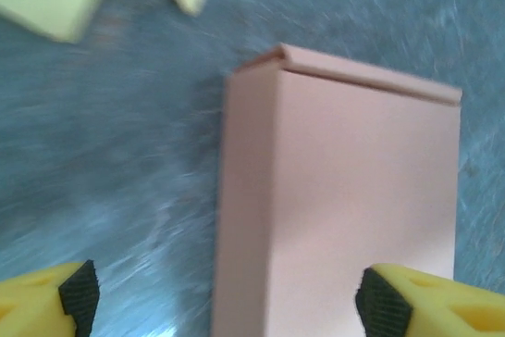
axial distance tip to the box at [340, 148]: 2 inches
